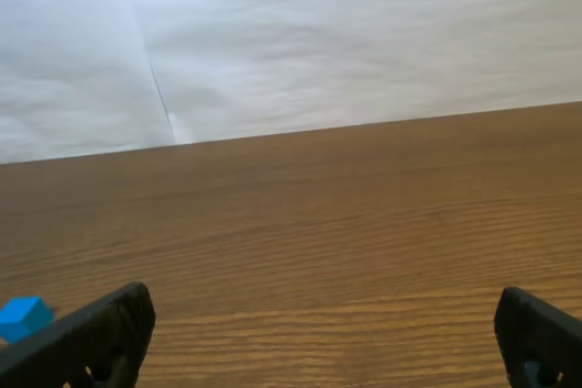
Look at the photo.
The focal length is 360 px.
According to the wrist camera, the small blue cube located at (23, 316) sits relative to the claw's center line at 158 mm down.
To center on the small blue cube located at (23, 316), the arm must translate left.
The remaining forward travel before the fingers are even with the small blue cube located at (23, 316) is 137 mm.
